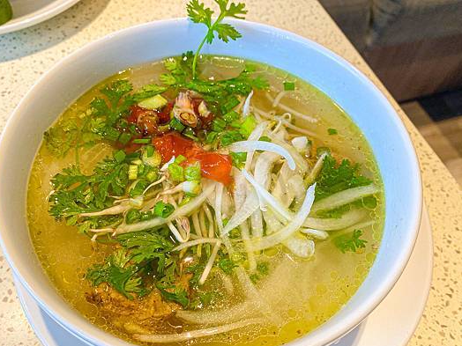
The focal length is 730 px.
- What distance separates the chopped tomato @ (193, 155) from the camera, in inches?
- 13.9 inches from the camera.
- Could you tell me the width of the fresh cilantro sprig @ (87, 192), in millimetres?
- Best guess: 32 millimetres.
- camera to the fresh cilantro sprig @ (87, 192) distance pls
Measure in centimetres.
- 34.6 centimetres.
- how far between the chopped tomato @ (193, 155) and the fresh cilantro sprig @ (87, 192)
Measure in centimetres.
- 5.4 centimetres or so.
